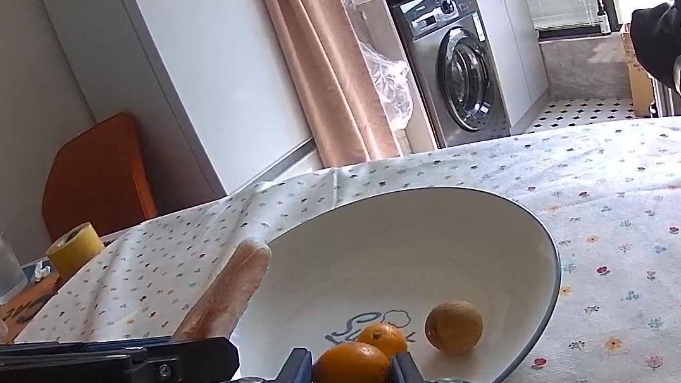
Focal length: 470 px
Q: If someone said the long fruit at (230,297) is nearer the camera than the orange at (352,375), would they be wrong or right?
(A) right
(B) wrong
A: (B)
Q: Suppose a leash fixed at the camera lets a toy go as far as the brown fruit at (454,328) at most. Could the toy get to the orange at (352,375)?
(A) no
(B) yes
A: (B)
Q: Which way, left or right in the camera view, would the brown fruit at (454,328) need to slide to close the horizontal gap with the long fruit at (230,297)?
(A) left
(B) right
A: (A)
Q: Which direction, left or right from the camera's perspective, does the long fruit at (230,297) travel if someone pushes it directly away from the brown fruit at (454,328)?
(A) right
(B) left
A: (B)
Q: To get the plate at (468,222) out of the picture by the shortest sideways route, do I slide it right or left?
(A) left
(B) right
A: (B)
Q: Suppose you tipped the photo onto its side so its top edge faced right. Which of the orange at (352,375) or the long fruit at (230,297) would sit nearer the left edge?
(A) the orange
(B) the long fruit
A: (A)
